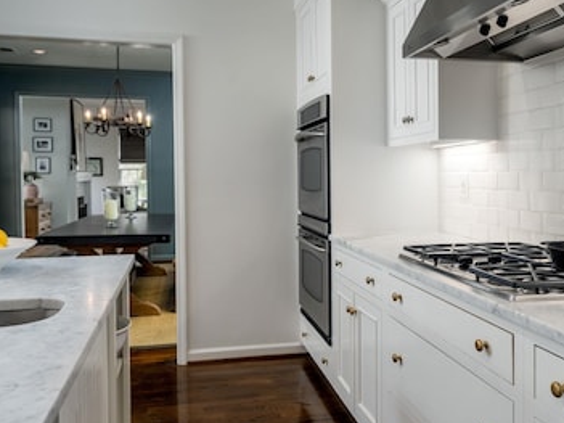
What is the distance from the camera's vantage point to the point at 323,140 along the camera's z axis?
310cm

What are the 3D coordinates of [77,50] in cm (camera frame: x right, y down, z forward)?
(-221, -175, 630)

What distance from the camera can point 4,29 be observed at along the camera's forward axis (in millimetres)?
3506

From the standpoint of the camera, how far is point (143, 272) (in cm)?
624

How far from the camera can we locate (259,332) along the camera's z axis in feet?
12.6

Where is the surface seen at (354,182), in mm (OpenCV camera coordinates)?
(396, -159, 3077)

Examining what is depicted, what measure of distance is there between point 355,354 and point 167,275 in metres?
4.77

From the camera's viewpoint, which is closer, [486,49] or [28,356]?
[28,356]

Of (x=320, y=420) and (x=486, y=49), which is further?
(x=320, y=420)

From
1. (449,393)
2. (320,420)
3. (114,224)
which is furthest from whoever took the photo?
(114,224)

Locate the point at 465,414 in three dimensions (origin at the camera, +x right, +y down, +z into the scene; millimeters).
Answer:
(499, 549, 1538)

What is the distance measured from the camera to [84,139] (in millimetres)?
9930

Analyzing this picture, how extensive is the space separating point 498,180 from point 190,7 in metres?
2.30

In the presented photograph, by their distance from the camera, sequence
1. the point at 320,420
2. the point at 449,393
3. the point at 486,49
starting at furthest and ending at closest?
1. the point at 320,420
2. the point at 486,49
3. the point at 449,393

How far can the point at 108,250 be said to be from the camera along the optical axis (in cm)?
548

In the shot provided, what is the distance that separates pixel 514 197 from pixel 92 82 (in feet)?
20.0

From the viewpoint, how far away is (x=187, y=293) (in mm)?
3757

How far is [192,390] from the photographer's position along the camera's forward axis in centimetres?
328

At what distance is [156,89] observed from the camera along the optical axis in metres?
7.50

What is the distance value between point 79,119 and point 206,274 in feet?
22.1

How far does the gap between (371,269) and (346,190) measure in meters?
0.80

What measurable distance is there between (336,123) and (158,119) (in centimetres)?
491

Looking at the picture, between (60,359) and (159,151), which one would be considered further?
(159,151)
